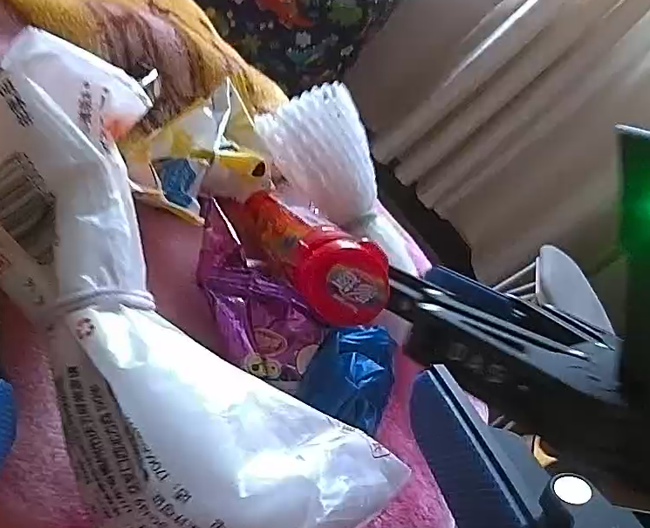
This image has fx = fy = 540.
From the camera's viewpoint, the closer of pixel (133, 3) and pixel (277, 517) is pixel (277, 517).
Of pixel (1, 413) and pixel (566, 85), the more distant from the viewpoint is pixel (566, 85).
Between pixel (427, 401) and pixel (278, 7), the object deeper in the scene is pixel (278, 7).
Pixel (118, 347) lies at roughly 0.111 m from the camera.
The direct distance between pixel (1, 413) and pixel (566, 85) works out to 1.346 m.
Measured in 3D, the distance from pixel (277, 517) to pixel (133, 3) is 0.284 m.
